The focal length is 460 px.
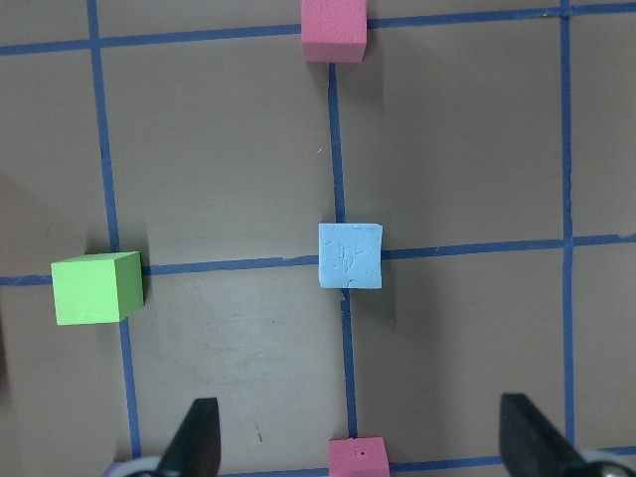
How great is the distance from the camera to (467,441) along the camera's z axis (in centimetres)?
50.6

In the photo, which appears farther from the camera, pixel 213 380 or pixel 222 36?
pixel 213 380

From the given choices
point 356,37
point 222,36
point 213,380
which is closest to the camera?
point 356,37

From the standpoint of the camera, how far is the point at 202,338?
49.7cm

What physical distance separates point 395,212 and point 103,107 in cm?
32.1

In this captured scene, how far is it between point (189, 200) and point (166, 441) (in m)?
0.266

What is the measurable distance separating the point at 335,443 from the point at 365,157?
1.016 feet

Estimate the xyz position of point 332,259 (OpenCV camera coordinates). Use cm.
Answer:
(1.1, 1.8, 43.0)

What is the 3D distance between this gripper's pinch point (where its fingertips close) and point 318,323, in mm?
337

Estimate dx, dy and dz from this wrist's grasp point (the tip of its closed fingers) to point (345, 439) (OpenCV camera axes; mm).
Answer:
(15, 161, 345)

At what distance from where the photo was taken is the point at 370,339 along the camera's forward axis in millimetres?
497

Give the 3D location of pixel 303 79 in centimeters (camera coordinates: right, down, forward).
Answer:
(-1.8, -16.6, 47.4)

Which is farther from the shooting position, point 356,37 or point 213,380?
point 213,380

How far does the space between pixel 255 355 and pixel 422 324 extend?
0.183 metres

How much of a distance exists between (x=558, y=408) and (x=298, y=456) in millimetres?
290

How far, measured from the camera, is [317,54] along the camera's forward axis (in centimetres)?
44.3

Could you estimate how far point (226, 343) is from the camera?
1.631 feet

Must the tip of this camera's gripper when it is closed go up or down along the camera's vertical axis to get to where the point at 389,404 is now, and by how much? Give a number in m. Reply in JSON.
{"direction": "down", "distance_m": 0.122}

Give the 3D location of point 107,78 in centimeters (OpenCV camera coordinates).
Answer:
(-21.9, -16.7, 47.4)

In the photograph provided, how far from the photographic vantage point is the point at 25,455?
507 mm

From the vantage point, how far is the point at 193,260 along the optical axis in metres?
0.490

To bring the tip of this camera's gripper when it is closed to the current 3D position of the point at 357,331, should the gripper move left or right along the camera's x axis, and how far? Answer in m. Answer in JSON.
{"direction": "right", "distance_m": 0.027}

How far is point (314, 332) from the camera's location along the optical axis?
1.628 ft

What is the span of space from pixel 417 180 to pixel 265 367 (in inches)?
10.14

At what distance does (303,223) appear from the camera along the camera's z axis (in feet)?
1.597

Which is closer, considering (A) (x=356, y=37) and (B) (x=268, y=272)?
(A) (x=356, y=37)

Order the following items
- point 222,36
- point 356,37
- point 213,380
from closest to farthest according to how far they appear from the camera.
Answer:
point 356,37 → point 222,36 → point 213,380
